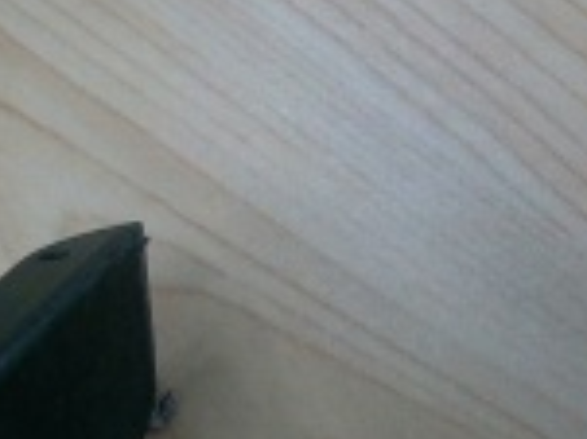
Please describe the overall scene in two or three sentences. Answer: The photograph is a blurry close view of a pale surface with grain lines running diagonally from the upper left to the lower right. A dark, angular object, possibly part of the gripper, enters from the lower left corner, with a small, indistinct greyish patch beside its lower edge. The rest of the surface appears clear.
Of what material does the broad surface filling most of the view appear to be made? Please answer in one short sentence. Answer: The surface appears to be made of light-coloured wood or a wood-grain laminate.
From the camera, how far is the bare tabletop @ column 464, row 64? Answer: about 12.3 cm
Estimate depth: the spot at pixel column 153, row 207. Answer: about 11.8 cm
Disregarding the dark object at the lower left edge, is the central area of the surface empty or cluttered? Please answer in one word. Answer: Empty
Need depth of the spot at pixel column 476, row 130 from the camera. Answer: about 11.7 cm
Estimate the camera's range to the spot at pixel column 207, row 312. Answer: about 10.9 cm
